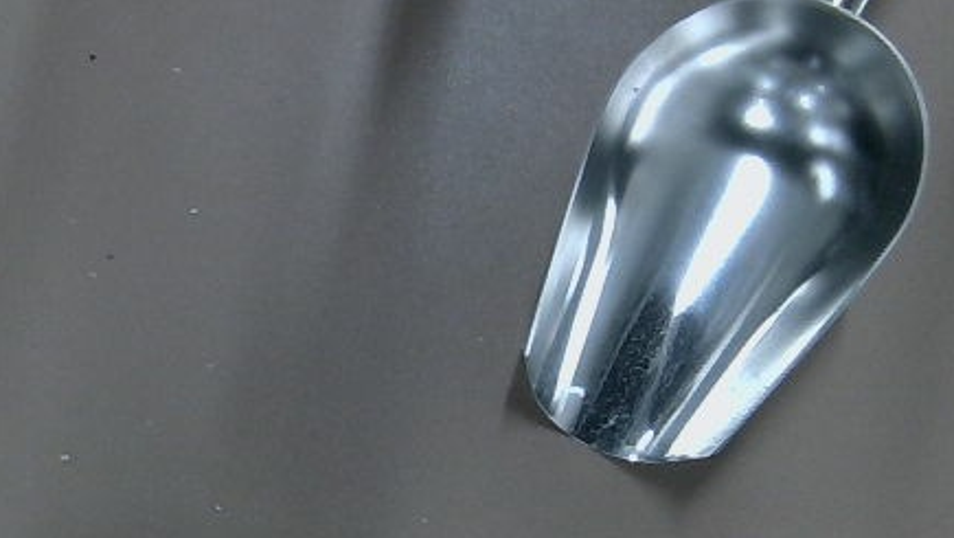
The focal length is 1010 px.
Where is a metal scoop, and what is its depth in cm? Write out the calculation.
Location: (727, 266)
Edge pixels: (605, 108), (904, 228)
Size in the image = sqrt((904 - 605)**2 + (228 - 108)**2) = 322 px
Physical size ~ 9.7 cm
Depth = focal length * physical size / size in the image = 1010 * 9.7 / 322 = 30.4 cm
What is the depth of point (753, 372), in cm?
31.5
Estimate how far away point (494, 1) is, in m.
0.358
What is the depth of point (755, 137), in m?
0.312
